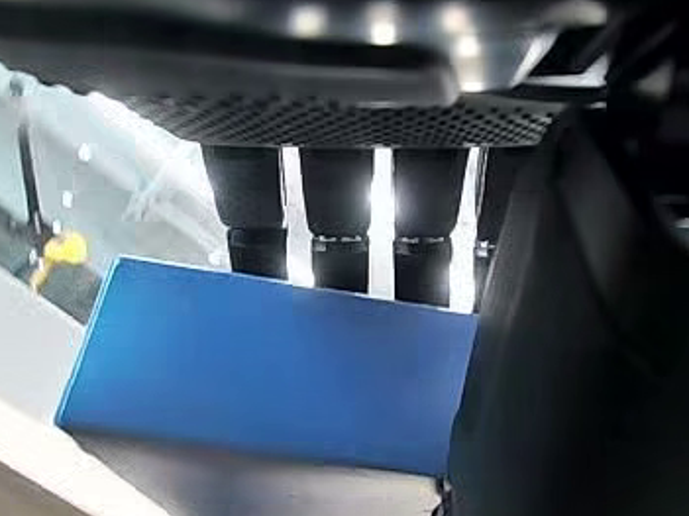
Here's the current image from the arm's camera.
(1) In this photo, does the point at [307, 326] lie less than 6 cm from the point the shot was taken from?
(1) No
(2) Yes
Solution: (1)
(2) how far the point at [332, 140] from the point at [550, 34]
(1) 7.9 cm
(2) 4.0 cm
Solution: (2)
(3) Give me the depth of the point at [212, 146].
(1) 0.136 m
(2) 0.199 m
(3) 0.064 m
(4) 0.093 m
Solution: (4)
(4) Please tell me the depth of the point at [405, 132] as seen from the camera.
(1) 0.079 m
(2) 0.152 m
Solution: (1)
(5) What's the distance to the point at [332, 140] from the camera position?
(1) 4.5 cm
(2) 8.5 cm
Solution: (2)
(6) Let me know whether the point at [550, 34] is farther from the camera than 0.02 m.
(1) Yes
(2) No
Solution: (1)
